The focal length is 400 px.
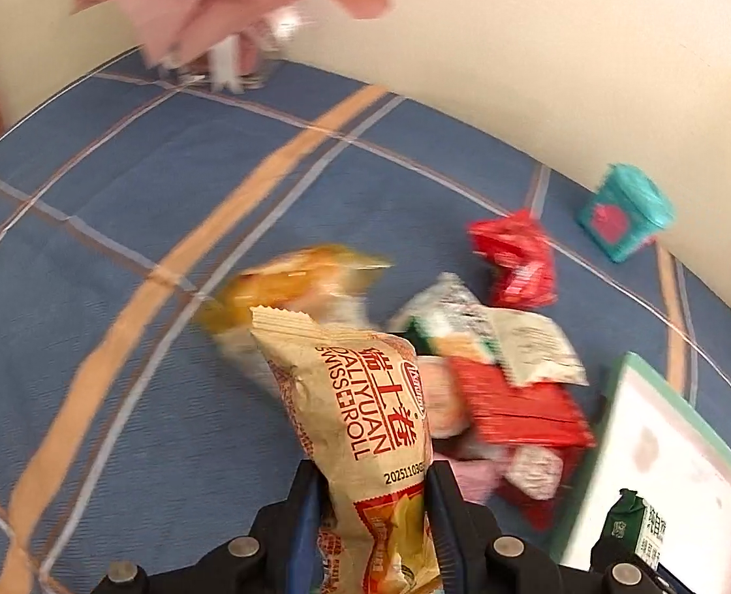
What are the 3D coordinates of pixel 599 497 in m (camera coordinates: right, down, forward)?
(0.176, 0.141, 0.234)

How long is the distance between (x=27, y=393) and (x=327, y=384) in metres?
0.24

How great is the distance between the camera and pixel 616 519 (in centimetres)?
15.8

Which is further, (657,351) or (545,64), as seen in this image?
(545,64)

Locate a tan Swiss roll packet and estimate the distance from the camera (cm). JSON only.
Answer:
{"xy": [366, 444], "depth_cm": 9.9}

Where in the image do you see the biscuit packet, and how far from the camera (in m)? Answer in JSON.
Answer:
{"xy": [634, 525], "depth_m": 0.145}

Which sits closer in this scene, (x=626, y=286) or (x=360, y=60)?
(x=626, y=286)

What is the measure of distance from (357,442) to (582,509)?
7.78 inches

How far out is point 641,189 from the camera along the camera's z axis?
0.34 meters

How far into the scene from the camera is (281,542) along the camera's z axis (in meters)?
0.07

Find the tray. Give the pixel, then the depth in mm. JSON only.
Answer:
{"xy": [688, 476], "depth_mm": 259}

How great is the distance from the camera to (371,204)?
1.123ft

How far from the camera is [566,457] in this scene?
0.742 ft

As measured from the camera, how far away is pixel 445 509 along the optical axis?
0.09 metres

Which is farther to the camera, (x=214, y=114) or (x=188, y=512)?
(x=214, y=114)

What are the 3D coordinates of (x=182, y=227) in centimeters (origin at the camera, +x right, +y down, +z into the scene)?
(-14.3, -6.0, 29.2)

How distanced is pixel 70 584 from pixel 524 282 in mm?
371

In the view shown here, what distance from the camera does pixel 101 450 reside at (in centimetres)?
19.1

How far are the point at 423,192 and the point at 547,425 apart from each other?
233 mm

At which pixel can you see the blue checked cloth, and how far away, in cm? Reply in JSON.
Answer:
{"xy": [111, 326], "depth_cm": 23.6}

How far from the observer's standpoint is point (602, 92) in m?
0.39
